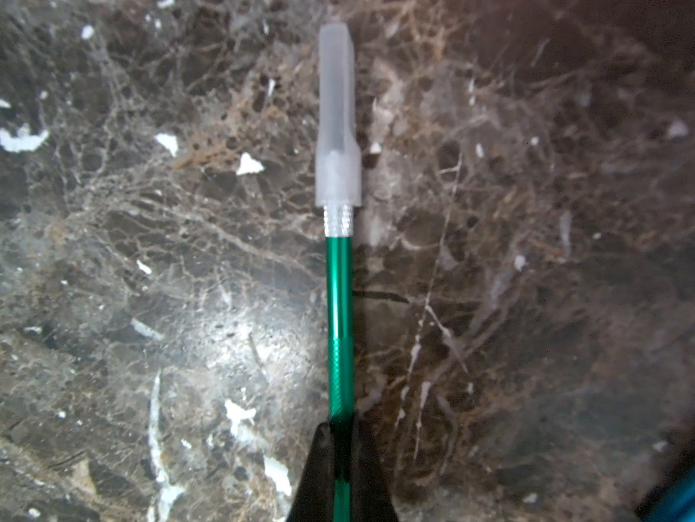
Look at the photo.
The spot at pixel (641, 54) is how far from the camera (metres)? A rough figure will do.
0.07 metres
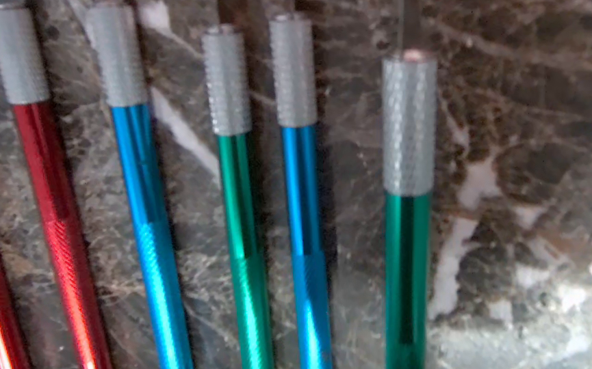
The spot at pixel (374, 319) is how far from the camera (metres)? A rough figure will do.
0.11 metres
